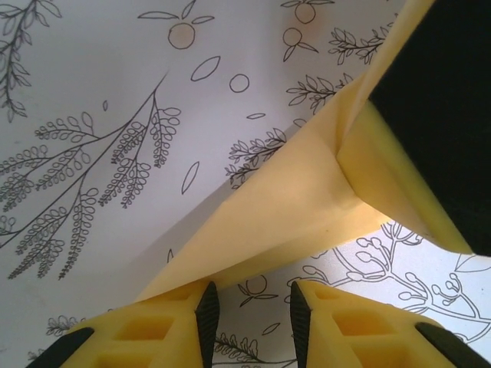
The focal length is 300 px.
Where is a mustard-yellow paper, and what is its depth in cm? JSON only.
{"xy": [297, 208], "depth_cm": 8.9}
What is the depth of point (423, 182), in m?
0.055
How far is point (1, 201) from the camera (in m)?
0.087
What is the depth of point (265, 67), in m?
0.095
